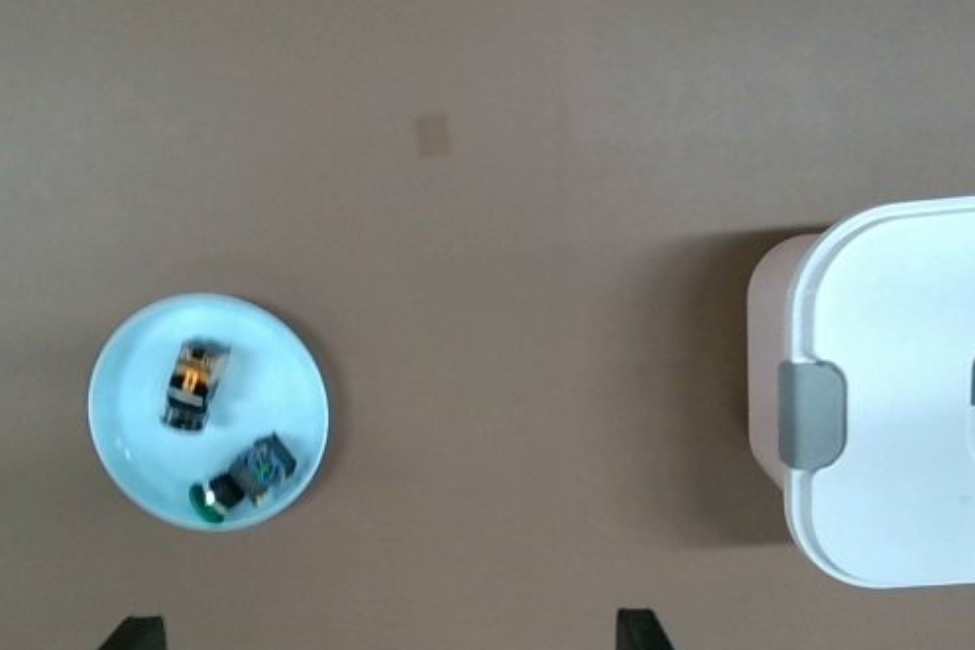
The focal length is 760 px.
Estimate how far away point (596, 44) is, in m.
0.553
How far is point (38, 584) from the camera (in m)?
0.625
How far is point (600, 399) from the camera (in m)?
0.599
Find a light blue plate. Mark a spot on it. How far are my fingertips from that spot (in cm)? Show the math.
Where the fingertips would meet: at (396, 630), depth: about 16.4 cm
Light blue plate: at (270, 391), depth: about 59.7 cm
Ahead = object depth - fingertip depth = 59.7 - 16.4 = 43.3 cm
Right of the fingertips: about -12.6 cm
Down from the fingertips: about -2.3 cm
Total distance = sqrt(ahead^2 + right^2 + down^2) = sqrt(43.3^2 + (-12.6)^2 + (-2.3)^2) = 45.2 cm
